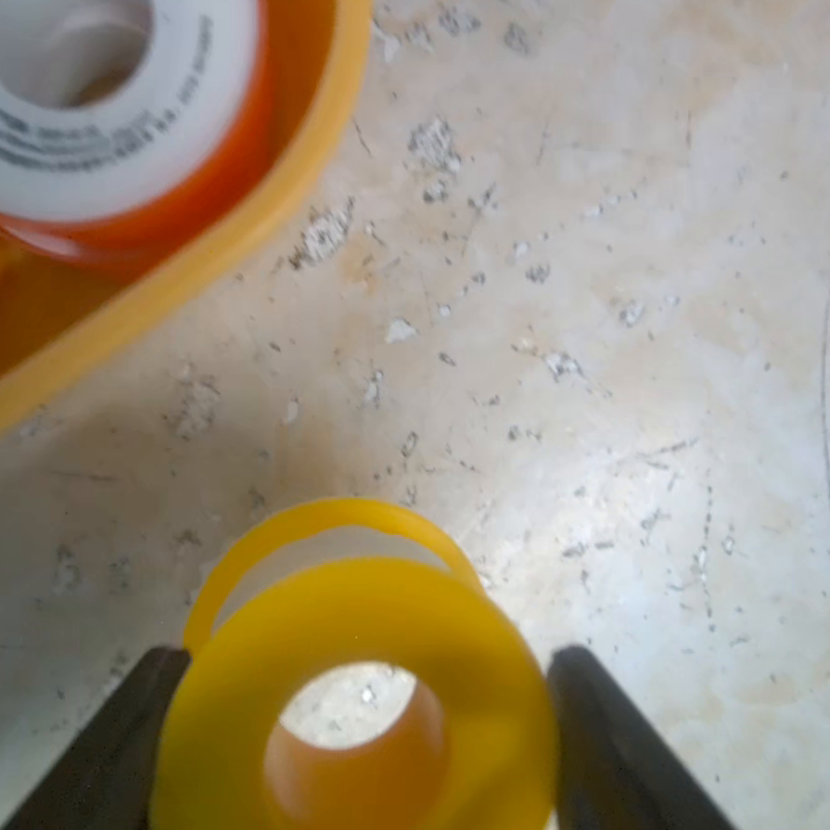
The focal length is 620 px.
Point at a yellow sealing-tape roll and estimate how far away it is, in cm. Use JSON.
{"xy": [347, 582], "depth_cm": 7.7}
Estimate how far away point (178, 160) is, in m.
0.108
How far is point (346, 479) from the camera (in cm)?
16.2
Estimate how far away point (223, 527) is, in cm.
15.9
